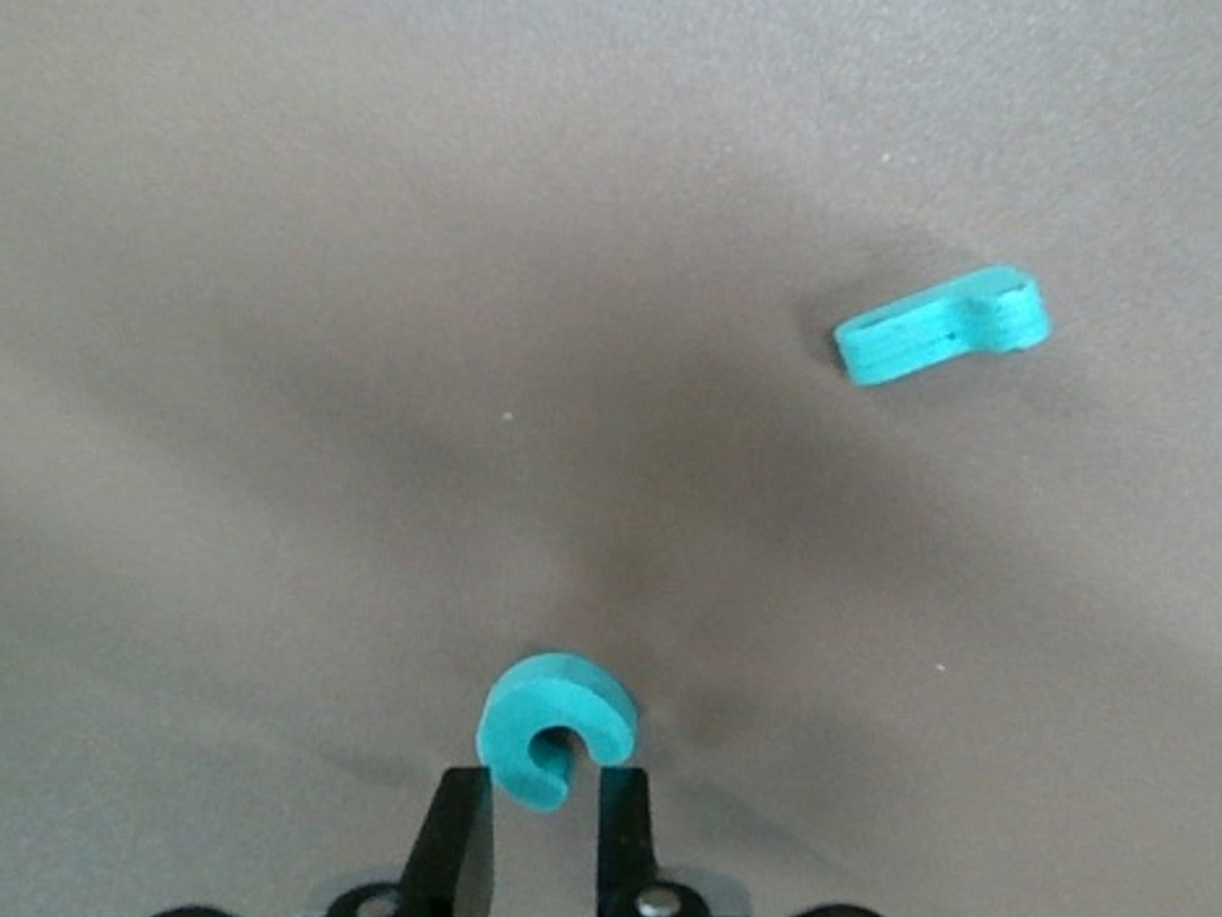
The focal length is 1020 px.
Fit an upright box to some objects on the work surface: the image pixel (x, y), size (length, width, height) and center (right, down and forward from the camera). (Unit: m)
turquoise plastic clip: [988, 309], [0.025, 0.010, 0.015], [0.043, -0.018, 0.135] m

